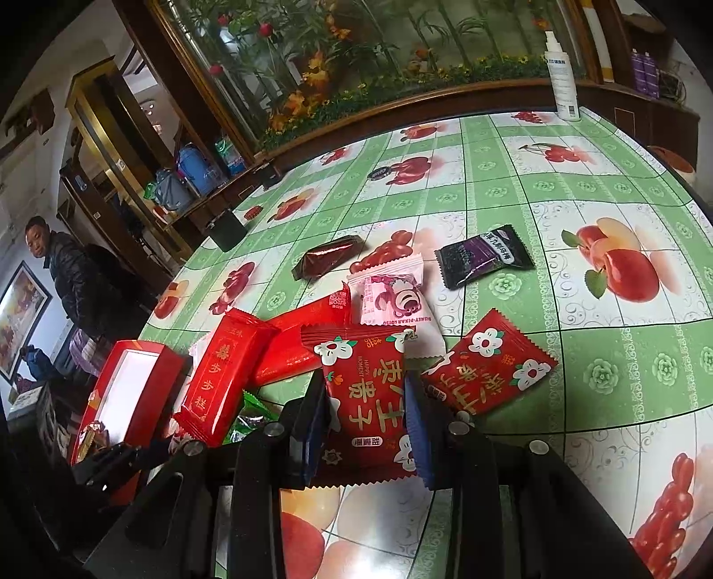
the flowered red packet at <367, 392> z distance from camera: 0.106 m.
